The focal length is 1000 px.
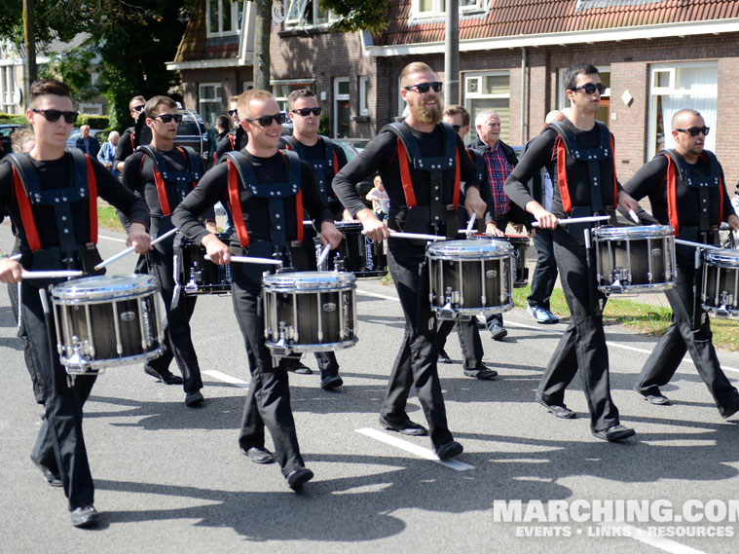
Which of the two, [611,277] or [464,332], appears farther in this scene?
[464,332]

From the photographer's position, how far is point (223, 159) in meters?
5.78

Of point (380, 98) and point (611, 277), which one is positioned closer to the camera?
point (611, 277)

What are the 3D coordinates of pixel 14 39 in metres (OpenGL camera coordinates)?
(-13.35, 8.93, -37.74)

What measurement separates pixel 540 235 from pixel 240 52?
27434 mm

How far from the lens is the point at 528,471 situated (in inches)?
229

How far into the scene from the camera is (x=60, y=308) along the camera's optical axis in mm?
4850

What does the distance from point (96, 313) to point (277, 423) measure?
1264 mm

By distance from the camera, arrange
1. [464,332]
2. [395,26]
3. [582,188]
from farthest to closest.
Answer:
[395,26] → [464,332] → [582,188]

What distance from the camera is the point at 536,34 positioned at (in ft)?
81.1

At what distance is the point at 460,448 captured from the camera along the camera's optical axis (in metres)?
5.95

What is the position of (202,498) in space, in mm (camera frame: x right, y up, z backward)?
(-914, -1211, -5480)

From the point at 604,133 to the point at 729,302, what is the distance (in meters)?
1.34

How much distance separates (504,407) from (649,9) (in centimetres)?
1736

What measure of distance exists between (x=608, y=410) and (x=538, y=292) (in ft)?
14.4

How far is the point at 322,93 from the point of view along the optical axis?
3253cm

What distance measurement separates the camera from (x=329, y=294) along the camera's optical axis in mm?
5250

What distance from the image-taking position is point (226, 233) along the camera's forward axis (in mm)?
6093

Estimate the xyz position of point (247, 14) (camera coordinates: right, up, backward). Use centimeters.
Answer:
(-426, 921, -3518)

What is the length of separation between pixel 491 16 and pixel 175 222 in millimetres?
21923

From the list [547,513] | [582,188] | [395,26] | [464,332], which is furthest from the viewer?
[395,26]

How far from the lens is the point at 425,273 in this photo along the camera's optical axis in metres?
6.07

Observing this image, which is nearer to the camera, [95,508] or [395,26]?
[95,508]
